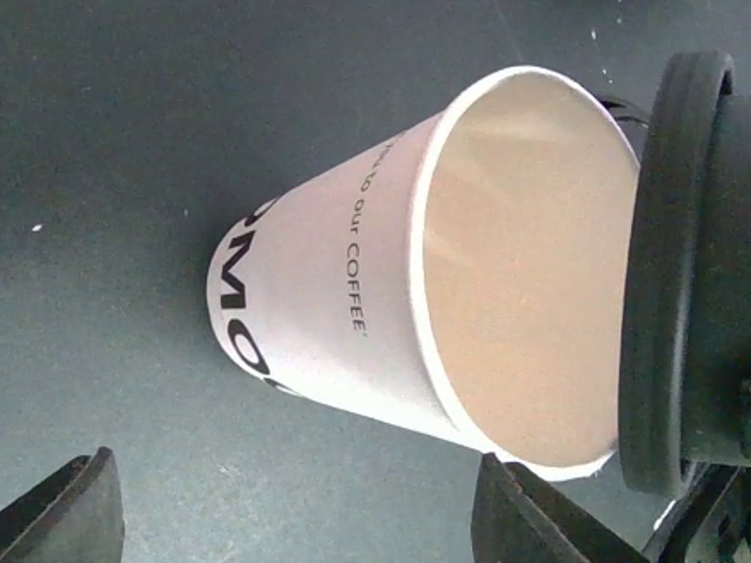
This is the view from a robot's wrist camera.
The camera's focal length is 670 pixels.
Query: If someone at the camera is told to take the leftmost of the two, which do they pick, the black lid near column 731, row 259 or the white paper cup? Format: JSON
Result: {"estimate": "the white paper cup"}
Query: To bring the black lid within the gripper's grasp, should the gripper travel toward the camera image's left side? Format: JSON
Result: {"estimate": "no"}
